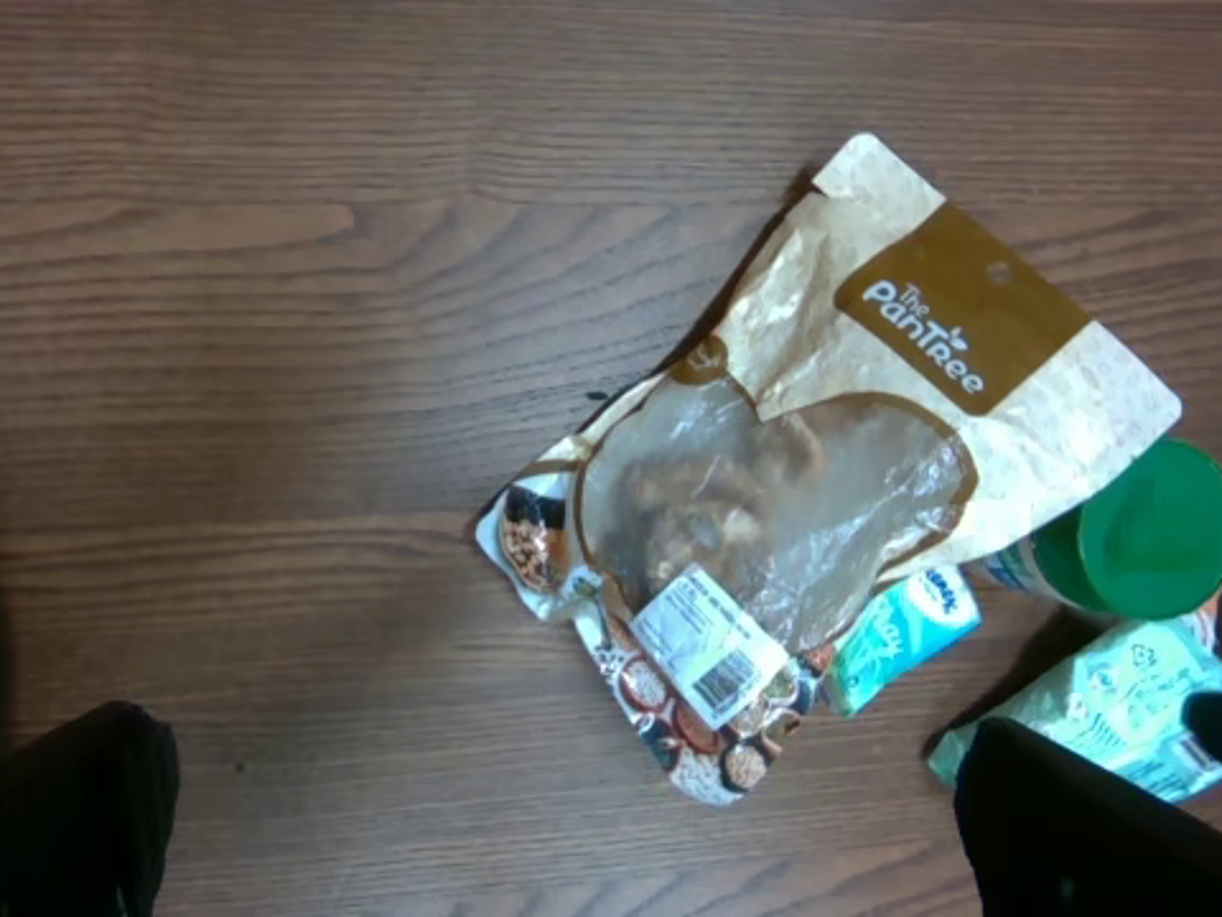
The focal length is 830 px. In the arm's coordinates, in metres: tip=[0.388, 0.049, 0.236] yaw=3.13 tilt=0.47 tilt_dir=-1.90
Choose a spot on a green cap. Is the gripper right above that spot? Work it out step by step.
Green cap: at (1136, 551)
Going straight down, the gripper lands at: (464, 539)
Error right in the picture ~ 0.231 m
Error up in the picture ~ 0.003 m
Picture right, in the arm's axes = (cos(yaw), sin(yaw)) = (cos(3.13), sin(3.13)) = (-1.000, 0.012)
Picture up, in the arm's axes = (-sin(yaw), cos(yaw)) = (-0.012, -1.000)
Move = error right * picture right + error up * picture up = 0.231 * (-1.000, 0.012) + 0.003 * (-0.012, -1.000) = (-0.231, 0.000) m
Goal = tip + move = (0.388, 0.049) + (-0.231, 0.000) = (0.157, 0.049) m
Length of the move = sqrt((-0.231)**2 + 0.000**2) = 0.231 m
Lined up (within 0.02 m)? 0.231 >= 0.02, so no
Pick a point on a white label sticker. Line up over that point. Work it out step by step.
White label sticker: at (719, 658)
Going straight down, the gripper lands at: (464, 539)
Error right in the picture ~ 0.086 m
Error up in the picture ~ -0.036 m
Picture right, in the arm's axes = (cos(yaw), sin(yaw)) = (cos(3.13), sin(3.13)) = (-1.000, 0.012)
Picture up, in the arm's axes = (-sin(yaw), cos(yaw)) = (-0.012, -1.000)
Move = error right * picture right + error up * picture up = 0.086 * (-1.000, 0.012) + (-0.036) * (-0.012, -1.000) = (-0.086, 0.037) m
Goal = tip + move = (0.388, 0.049) + (-0.086, 0.037) = (0.302, 0.086) m
Length of the move = sqrt((-0.086)**2 + 0.037**2) = 0.094 m
Already lined up (within 0.02 m)? 0.094 >= 0.02, so no
